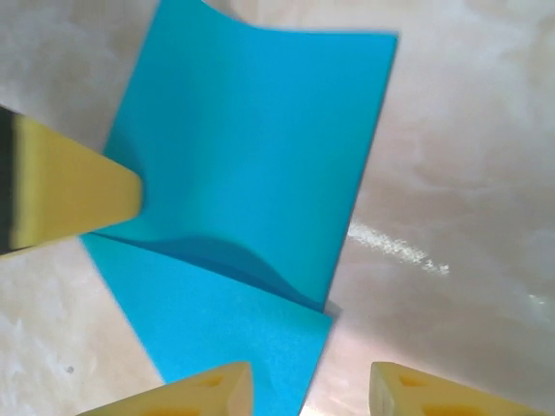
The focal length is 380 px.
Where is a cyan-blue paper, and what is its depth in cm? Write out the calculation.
Location: (244, 126)
Edges: (203, 267), (271, 30)
Size in the image = sqrt((271 - 203)^2 + (267 - 30)^2) = 247 px
True size ≈ 9.7 cm
Depth = focal length * true size / size in the image = 380 * 9.7 / 247 = 14.9 cm
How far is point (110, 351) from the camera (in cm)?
17.5
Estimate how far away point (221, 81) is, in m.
0.154
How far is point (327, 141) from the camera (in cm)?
13.7
